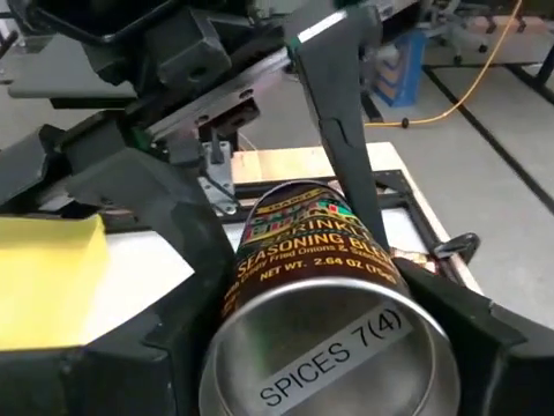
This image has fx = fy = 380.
**Question:** Find the real distance, not the image one, between point (91, 187) and point (192, 34). In millimetres, please. No need to be exact.
**Answer:** 60 mm

**Question:** Guess how far point (91, 187) is from the lens. In millimetres, please. No need to be exact.
**Answer:** 126 mm

**Question:** Camera distance of point (407, 69)? In millimetres, please. No need to be exact.
**Answer:** 2389 mm

**Question:** Identify whichever of point (519, 260) and point (414, 212) lies farther from the camera.
**Answer:** Point (519, 260)

**Question:** What's the z-distance of point (192, 34) from the camera? In millimetres, please. No need to be exact.
**Answer:** 117 mm

